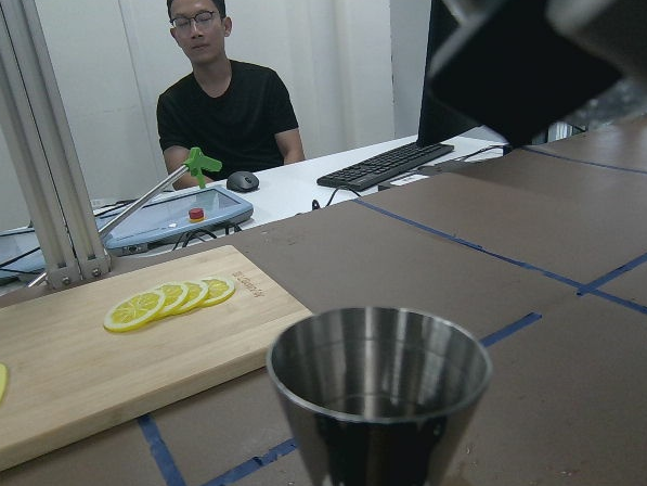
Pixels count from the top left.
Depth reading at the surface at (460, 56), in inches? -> 3.3 inches
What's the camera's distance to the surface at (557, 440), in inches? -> 12.3 inches
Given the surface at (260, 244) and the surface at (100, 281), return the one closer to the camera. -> the surface at (100, 281)
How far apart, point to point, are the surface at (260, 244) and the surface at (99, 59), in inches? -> 78.0 inches
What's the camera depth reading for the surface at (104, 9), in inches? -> 86.1 inches
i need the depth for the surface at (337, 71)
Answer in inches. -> 99.0 inches
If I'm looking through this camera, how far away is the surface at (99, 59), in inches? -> 87.8 inches
